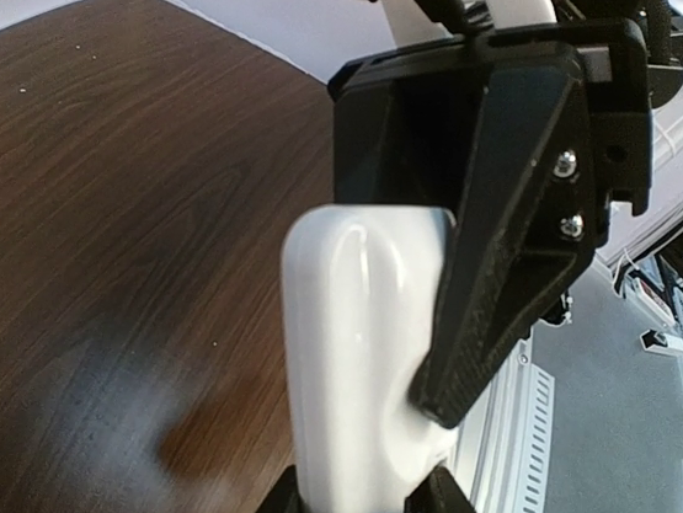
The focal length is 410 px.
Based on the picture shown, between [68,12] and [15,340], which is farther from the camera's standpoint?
[68,12]

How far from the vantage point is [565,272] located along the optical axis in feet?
0.324

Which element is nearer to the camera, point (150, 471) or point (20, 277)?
point (150, 471)

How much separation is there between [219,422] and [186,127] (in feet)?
0.982

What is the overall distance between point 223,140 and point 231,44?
233 mm

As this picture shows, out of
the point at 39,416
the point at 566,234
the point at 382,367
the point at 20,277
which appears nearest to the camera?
the point at 382,367

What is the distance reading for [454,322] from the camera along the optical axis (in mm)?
72

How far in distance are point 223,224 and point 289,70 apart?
320 millimetres

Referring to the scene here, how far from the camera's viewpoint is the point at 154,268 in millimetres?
299

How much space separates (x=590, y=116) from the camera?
0.292 ft

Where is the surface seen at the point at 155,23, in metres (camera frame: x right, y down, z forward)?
(-0.276, -0.342, 0.505)

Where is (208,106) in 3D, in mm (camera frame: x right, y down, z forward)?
(-153, -172, 439)

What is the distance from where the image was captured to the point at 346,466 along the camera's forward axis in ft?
0.225

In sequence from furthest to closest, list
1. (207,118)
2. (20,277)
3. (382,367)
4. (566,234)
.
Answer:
(207,118) > (20,277) > (566,234) > (382,367)

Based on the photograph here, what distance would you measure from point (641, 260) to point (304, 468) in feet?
2.412

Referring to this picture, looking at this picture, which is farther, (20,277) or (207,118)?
(207,118)

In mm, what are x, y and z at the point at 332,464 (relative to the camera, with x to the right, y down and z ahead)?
(-2, 37, 68)

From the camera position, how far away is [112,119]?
1.202 feet

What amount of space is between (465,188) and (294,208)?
0.329m

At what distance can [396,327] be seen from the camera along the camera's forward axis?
2.69 inches

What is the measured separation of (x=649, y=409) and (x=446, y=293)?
0.608m

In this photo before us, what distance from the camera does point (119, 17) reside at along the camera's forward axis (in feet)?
1.589

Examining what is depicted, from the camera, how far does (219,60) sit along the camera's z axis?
19.86 inches
